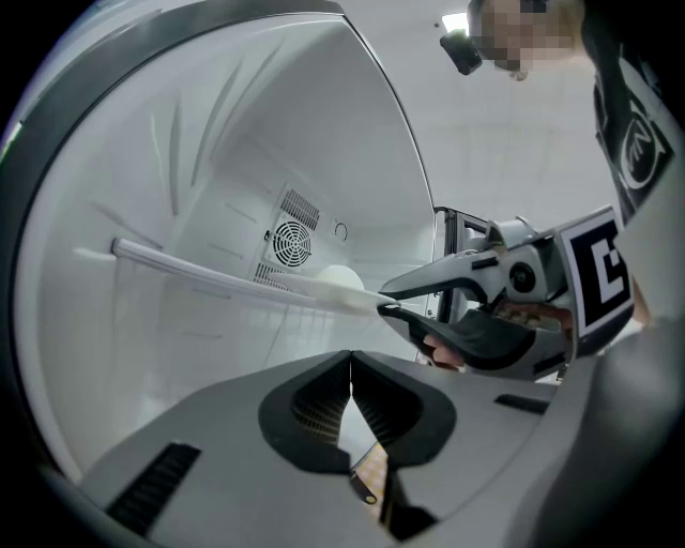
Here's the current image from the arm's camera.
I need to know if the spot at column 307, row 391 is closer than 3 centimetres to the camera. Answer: nope
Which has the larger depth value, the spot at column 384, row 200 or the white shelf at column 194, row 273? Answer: That would be the spot at column 384, row 200.
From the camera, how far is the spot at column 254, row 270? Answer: About 23 centimetres from the camera.
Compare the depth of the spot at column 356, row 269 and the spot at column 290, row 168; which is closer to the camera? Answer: It's the spot at column 290, row 168.
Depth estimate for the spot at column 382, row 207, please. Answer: 32 centimetres or so.
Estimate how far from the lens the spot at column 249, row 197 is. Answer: The depth is 21 centimetres.
